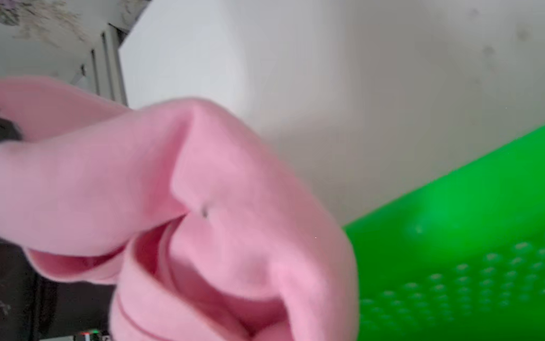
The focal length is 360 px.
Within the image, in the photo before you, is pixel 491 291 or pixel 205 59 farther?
pixel 205 59

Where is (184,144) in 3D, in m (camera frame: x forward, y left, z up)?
(0.082, 0.019, 0.005)

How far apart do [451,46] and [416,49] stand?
0.058 feet

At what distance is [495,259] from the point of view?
0.094 meters

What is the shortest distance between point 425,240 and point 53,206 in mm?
96

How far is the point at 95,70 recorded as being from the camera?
0.486 m

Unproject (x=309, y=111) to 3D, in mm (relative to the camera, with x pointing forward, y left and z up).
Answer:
(234, -25, 34)

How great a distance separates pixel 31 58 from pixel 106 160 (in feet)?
1.686

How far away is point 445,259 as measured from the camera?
3.57 inches

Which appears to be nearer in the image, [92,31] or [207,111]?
[207,111]

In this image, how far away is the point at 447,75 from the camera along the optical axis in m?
0.180

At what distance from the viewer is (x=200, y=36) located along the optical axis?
0.335 metres

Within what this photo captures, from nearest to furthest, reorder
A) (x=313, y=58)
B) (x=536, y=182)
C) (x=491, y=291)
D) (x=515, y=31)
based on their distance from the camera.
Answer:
(x=536, y=182), (x=491, y=291), (x=515, y=31), (x=313, y=58)

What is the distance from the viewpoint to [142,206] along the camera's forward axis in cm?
8.8

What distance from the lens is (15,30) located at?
1.544 ft

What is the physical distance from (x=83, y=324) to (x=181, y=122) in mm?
288

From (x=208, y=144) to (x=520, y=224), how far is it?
0.074 m

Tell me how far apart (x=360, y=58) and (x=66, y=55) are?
440mm

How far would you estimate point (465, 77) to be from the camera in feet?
0.569

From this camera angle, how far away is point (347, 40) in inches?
8.85

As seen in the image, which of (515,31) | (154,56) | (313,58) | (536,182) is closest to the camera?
(536,182)

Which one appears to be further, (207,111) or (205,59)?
(205,59)

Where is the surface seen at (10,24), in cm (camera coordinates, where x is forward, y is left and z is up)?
(46.4, 30.8, 15.8)
